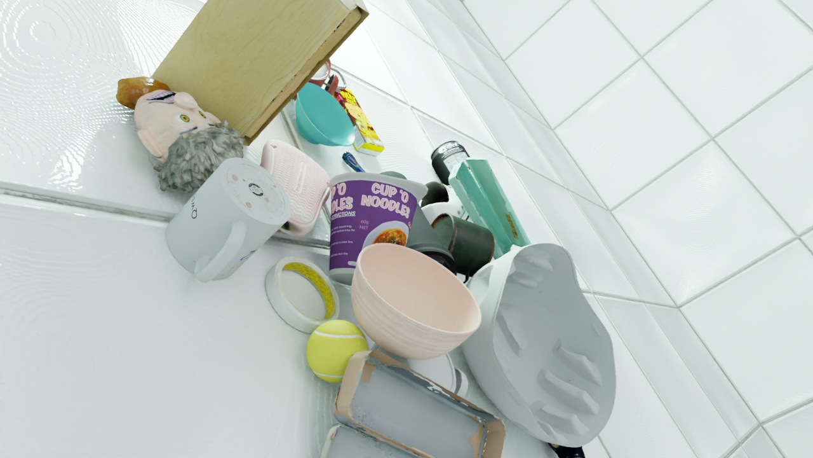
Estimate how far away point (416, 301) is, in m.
0.606
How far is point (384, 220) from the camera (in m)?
0.677
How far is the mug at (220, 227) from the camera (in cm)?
57.5
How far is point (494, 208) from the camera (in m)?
0.968
